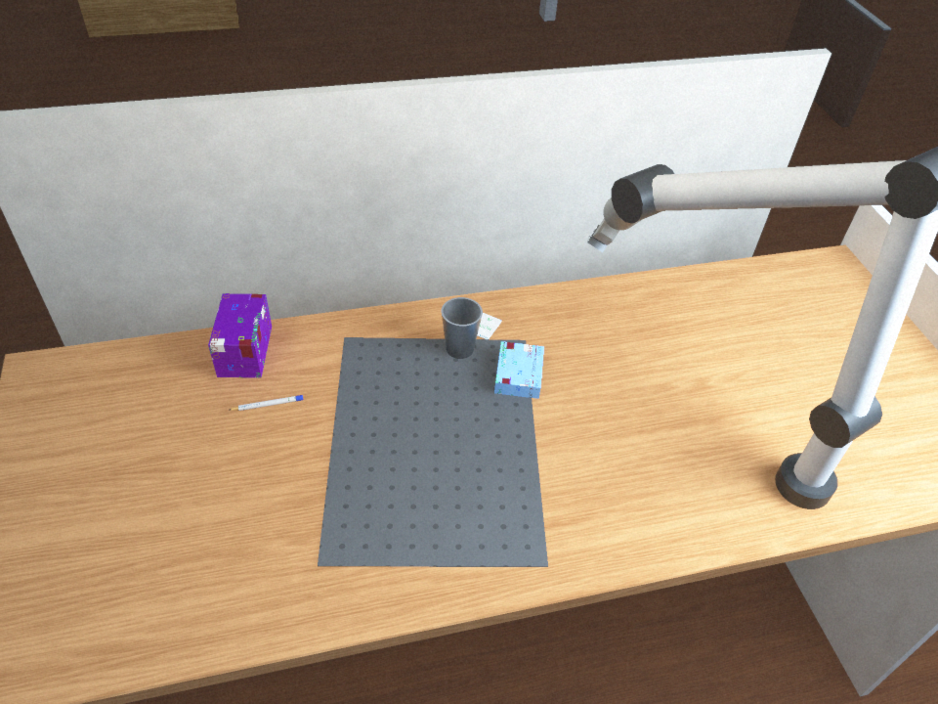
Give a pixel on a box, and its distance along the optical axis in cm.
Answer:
[240,335], 122.0 cm

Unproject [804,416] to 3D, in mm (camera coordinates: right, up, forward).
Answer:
(527, -101, 1260)

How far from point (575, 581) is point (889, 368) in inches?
27.25

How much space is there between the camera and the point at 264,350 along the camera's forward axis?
128.1 centimetres

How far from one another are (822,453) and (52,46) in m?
3.68

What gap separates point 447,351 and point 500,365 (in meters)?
0.10

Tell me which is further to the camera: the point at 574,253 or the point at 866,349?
the point at 574,253

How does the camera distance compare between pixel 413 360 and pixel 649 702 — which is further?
pixel 649 702

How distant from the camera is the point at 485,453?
118.1cm

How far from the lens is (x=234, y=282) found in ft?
5.29

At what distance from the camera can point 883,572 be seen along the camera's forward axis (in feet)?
5.23

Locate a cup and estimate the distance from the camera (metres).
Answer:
(461,334), 1.258 metres

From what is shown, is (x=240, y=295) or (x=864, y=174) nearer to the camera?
(x=864, y=174)

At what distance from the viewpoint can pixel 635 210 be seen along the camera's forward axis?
1025mm

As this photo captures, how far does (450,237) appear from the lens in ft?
5.46

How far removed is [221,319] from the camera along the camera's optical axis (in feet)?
4.08

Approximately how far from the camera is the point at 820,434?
1.05m

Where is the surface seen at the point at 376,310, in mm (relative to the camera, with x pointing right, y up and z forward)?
(-159, 71, 1379)

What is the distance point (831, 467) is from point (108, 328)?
4.424 ft
